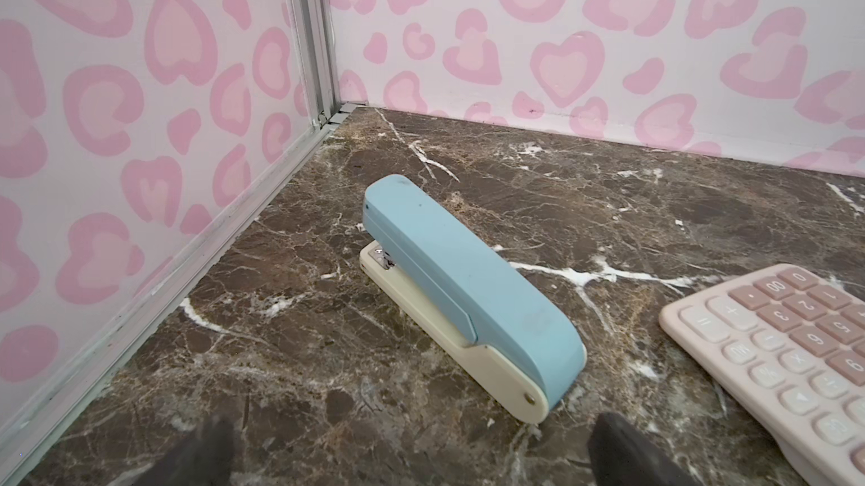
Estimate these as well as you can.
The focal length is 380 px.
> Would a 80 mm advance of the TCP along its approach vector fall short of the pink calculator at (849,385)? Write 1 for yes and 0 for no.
0
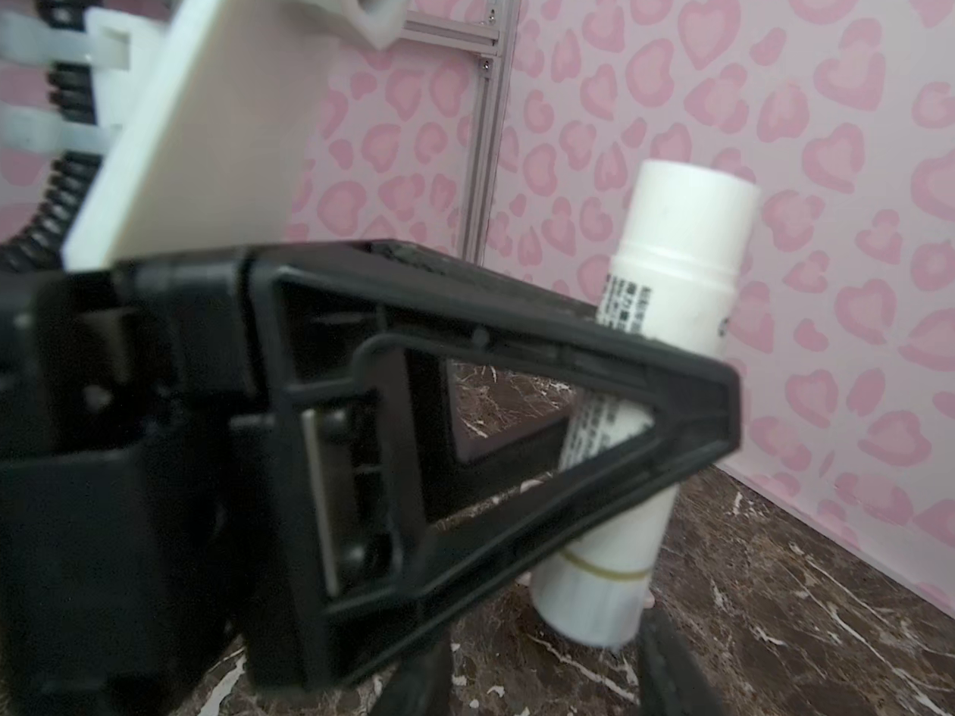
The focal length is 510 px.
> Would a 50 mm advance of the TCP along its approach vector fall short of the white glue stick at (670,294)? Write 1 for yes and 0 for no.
0
